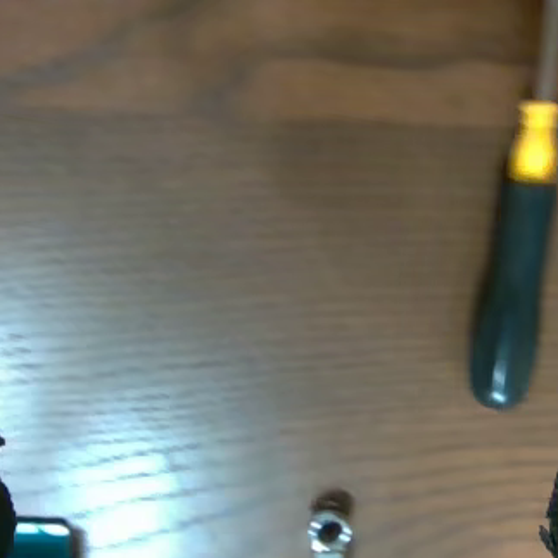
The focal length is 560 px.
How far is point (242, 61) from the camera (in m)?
0.169
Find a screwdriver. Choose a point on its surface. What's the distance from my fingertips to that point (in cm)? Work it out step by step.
Where the fingertips would meet: pixel (273, 514), depth ≈ 9.5 cm
Screwdriver: pixel (508, 320), depth ≈ 17.8 cm
Forward = object depth − fingertip depth = 17.8 − 9.5 = 8.3 cm
Right of the fingertips ≈ 7.5 cm
Down from the fingertips ≈ -3.1 cm
Distance = √(forward² + right² + down²) = √(8.3² + 7.5² + (-3.1)²) = 11.6 cm
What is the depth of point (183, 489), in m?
0.211
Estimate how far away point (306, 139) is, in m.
0.176
